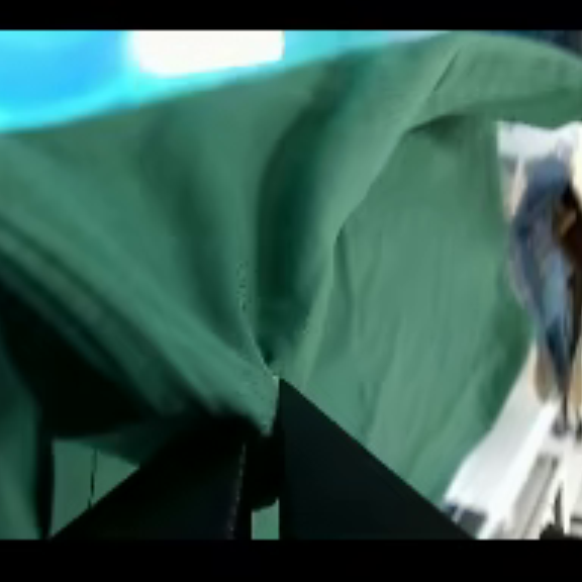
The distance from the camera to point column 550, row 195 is 85.6cm.
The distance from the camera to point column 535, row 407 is 87.8cm.
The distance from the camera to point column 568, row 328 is 95.3cm.
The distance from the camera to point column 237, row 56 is 32.7cm.
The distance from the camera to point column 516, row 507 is 83.4cm.
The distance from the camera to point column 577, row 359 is 98.2cm.
